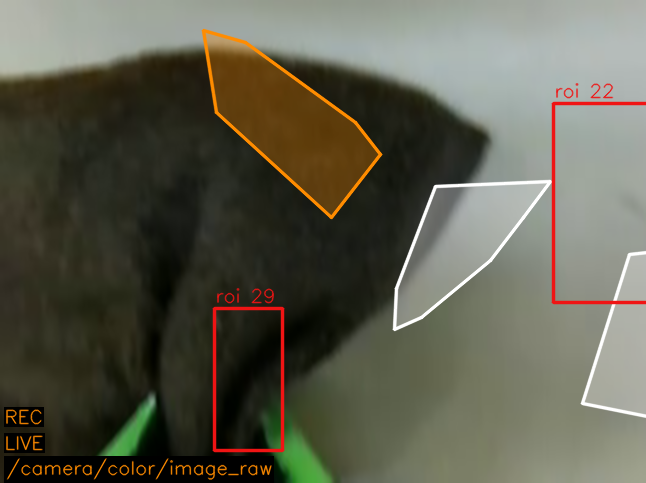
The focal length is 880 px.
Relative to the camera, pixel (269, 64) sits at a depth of 14.2 centimetres.
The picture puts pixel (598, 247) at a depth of 15.4 centimetres.
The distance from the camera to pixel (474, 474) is 16.1 centimetres.
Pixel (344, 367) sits 15.5 centimetres from the camera.
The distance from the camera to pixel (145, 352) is 14.1 centimetres.
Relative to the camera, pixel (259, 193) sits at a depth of 13.5 centimetres.
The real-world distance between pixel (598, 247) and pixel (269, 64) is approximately 6.6 centimetres.
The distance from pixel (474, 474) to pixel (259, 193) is 6.9 centimetres.
